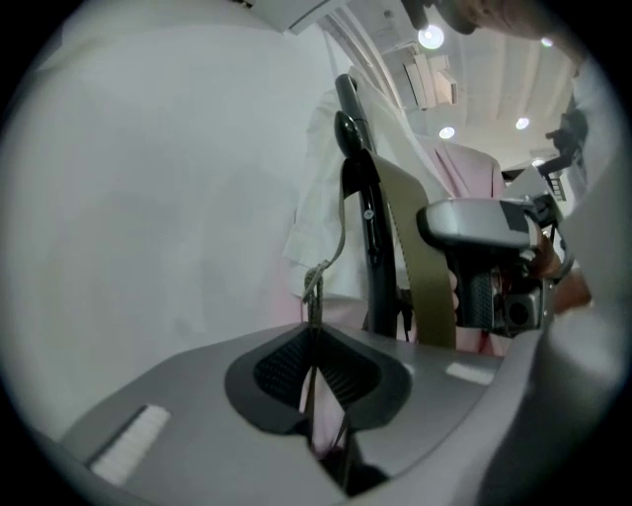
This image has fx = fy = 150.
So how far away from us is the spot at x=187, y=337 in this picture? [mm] About 174 millimeters
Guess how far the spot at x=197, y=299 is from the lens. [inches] About 7.8 inches
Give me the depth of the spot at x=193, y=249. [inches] About 7.9 inches
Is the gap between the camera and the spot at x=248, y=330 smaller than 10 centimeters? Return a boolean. False
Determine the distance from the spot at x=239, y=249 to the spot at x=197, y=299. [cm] About 11.5 centimeters
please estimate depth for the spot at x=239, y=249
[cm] About 26.0 centimeters
